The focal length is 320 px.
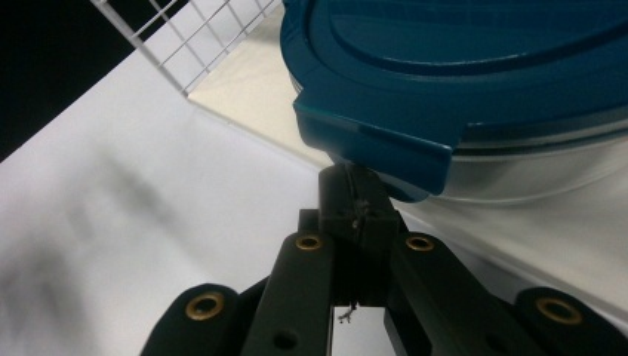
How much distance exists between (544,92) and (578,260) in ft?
0.225

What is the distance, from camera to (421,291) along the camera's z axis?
0.059 meters

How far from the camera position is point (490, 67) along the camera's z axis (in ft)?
0.274

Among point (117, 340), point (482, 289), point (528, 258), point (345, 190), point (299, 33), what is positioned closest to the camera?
point (482, 289)

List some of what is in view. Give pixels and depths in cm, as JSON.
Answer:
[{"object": "bowl", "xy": [520, 157], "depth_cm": 9.3}]

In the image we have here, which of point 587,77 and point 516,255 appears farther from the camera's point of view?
point 516,255

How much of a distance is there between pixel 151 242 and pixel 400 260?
0.188m

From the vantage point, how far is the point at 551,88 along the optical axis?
74 mm

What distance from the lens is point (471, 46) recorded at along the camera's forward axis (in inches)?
3.47

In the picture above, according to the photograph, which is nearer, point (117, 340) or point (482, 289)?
point (482, 289)

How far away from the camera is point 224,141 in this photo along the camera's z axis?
0.784 ft

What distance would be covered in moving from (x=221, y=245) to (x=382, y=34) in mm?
140

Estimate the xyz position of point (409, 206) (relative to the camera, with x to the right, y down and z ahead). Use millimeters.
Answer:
(41, 13, 139)

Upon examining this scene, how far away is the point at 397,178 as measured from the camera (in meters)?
0.092

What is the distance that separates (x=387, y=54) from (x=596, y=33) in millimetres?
50

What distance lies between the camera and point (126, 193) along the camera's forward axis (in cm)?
24.8

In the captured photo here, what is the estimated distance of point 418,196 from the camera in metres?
0.094

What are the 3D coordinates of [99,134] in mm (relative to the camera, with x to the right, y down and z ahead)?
(-213, -43, 319)
